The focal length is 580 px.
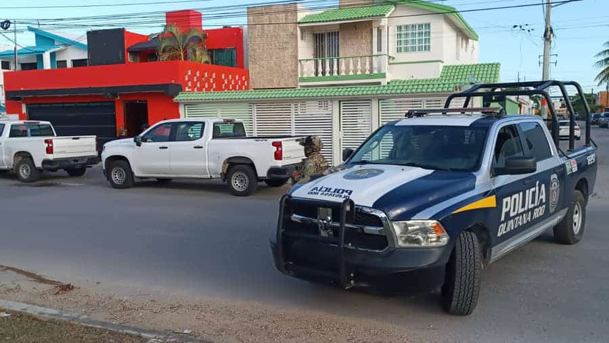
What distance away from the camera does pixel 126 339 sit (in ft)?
15.3

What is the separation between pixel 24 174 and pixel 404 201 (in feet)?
48.1

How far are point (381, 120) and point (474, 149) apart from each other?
38.4 feet

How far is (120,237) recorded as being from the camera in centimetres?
875

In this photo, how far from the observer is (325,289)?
591 cm

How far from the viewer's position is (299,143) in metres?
13.3

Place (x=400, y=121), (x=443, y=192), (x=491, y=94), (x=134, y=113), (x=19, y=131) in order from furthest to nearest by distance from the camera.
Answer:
(x=134, y=113) → (x=19, y=131) → (x=491, y=94) → (x=400, y=121) → (x=443, y=192)

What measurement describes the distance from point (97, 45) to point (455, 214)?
1078 inches

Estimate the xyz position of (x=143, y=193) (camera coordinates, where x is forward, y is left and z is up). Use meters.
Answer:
(13.81, 3.86, -0.52)

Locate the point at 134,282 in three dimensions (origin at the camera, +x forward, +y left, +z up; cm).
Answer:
(641, 189, -123)

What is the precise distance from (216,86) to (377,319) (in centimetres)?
1934

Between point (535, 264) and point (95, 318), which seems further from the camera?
point (535, 264)

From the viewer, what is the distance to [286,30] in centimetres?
2595

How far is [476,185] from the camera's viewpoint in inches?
204

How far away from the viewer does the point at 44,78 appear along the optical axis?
2359 centimetres

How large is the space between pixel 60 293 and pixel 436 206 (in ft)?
13.0

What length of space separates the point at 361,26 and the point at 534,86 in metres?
18.1

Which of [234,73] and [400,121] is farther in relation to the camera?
[234,73]

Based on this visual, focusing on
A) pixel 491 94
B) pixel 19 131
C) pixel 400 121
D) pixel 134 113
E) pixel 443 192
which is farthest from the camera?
pixel 134 113

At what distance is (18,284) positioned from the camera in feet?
20.8

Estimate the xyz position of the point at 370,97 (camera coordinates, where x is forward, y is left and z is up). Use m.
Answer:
(17.28, -1.97, 2.23)

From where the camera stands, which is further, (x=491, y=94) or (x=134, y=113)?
(x=134, y=113)

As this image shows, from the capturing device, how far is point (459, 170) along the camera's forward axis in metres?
5.48
